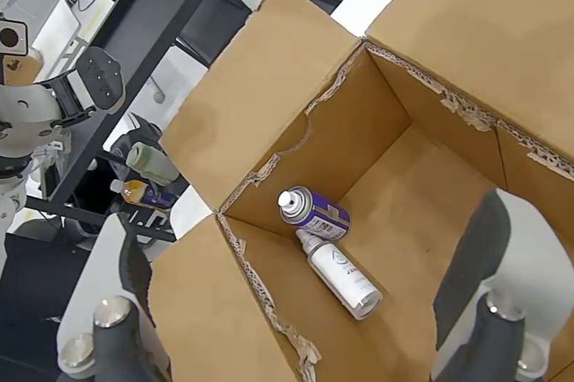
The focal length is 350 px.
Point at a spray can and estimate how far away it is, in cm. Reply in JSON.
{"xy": [304, 209], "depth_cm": 37.2}
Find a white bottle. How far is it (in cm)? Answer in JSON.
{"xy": [343, 277], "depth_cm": 38.1}
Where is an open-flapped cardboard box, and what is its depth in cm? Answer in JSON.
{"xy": [557, 75], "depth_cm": 21.8}
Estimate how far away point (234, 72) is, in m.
0.383
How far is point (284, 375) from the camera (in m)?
0.256
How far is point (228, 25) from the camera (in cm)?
151.4
